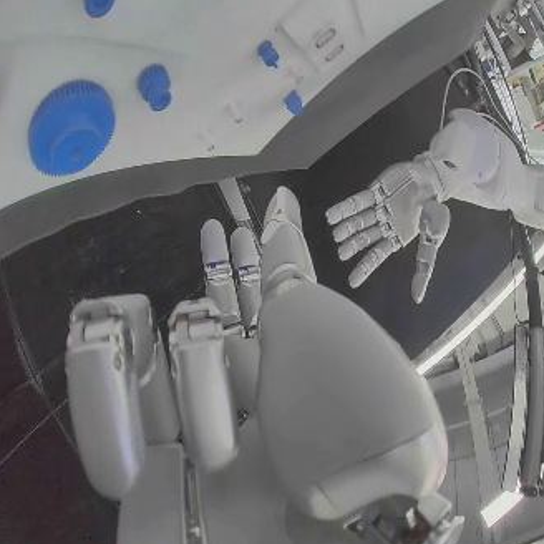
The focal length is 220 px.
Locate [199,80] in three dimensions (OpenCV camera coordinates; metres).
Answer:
(-0.055, -0.108, 0.136)

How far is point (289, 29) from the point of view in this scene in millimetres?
132

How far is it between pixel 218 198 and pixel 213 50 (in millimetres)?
772

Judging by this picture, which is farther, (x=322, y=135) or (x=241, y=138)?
(x=322, y=135)

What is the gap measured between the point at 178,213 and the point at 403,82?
73.8cm

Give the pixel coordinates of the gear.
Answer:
(72, 126)

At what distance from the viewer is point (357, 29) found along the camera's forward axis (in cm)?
15.7

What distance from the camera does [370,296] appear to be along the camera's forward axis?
104.0 cm

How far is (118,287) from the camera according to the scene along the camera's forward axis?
57.0cm

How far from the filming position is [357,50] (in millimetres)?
195

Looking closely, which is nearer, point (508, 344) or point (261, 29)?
point (261, 29)

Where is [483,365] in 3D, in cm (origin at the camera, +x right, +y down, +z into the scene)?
(296.8, 110.0, 214.0)

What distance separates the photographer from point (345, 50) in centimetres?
18.5

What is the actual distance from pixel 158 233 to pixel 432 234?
728mm

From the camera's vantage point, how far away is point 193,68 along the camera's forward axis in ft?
0.402

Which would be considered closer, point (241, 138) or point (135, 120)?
point (135, 120)

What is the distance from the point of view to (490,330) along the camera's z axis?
90.49 inches

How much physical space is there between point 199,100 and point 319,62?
130 mm
